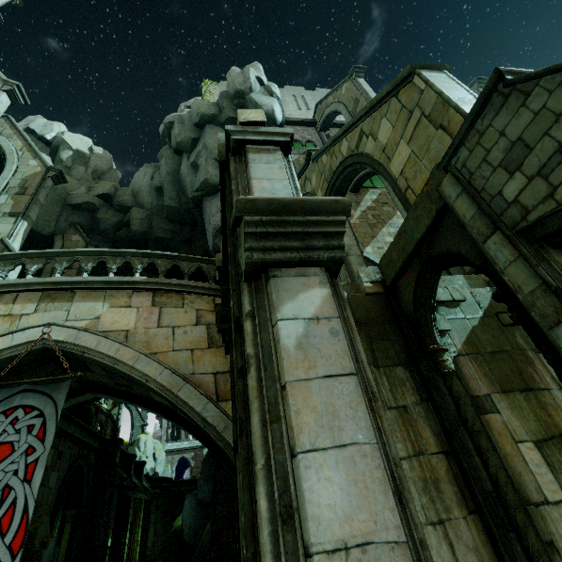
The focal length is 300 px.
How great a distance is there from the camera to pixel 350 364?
2009mm

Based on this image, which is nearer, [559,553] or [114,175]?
[559,553]

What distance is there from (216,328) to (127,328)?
2.14m

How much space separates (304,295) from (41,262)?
9.32 metres

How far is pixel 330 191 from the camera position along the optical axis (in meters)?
11.6

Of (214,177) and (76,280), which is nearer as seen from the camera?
(76,280)

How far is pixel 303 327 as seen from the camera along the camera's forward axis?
2136 mm

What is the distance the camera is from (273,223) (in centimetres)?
232

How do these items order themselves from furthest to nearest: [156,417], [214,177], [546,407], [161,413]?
[156,417] → [214,177] → [161,413] → [546,407]

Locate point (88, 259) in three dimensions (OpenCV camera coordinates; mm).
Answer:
(-5646, -643, 8717)

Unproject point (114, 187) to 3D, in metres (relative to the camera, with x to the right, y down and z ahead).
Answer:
(-13.82, -7.74, 24.55)

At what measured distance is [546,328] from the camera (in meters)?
3.95

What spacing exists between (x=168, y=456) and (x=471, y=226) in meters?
56.1

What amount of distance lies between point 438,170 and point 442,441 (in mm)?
5151

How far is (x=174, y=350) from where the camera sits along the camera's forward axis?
7.16m

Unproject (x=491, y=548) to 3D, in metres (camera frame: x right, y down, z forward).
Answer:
(3.37, 4.28, 4.97)

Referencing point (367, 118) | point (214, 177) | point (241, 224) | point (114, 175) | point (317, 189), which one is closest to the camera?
point (241, 224)

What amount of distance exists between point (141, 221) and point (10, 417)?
18572 mm

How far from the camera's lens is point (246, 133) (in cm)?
405

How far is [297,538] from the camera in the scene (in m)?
1.49

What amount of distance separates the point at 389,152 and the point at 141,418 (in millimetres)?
52324

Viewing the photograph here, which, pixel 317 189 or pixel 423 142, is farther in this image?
pixel 317 189

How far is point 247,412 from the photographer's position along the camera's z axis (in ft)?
7.95
